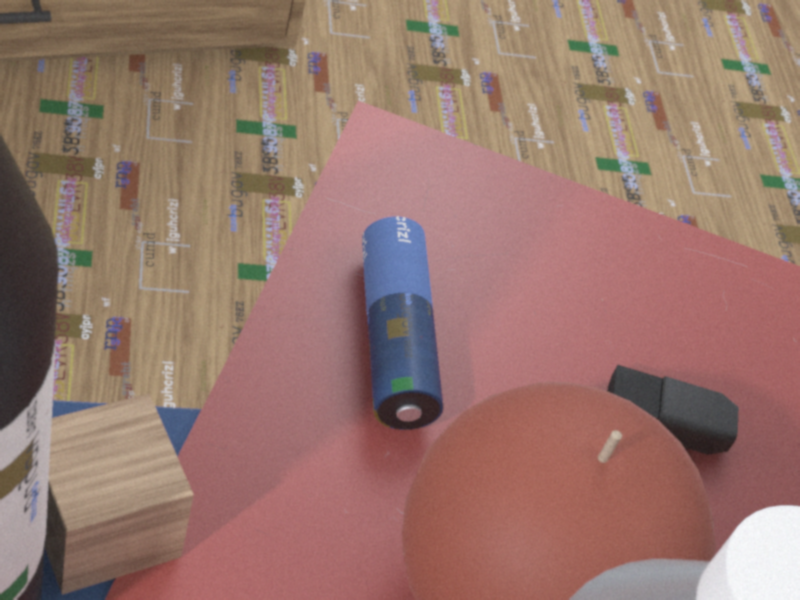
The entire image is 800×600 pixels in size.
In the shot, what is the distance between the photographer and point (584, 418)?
0.349m

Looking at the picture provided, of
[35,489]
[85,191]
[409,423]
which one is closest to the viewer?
[35,489]

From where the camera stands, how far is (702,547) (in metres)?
0.346

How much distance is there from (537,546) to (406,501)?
5.0 centimetres

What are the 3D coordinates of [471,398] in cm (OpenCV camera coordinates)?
(2.2, 3.1, 44.0)

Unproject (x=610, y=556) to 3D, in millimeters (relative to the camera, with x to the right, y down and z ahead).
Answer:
(50, 60, 329)

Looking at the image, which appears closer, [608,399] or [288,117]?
[608,399]

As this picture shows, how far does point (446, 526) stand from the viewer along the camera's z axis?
342 mm

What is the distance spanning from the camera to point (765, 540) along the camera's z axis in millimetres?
231

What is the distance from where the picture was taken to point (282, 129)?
1438 millimetres

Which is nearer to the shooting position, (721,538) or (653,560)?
(653,560)

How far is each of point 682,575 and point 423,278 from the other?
0.202 m

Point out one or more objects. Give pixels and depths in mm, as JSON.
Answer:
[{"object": "plug", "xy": [681, 408], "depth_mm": 439}, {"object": "battery", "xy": [401, 325], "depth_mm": 425}]

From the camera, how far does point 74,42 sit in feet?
4.616

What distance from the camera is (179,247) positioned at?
1.306m

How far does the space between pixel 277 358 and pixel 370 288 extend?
3.7cm

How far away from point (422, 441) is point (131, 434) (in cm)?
9.8

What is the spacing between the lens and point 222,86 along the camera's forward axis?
145.9 cm
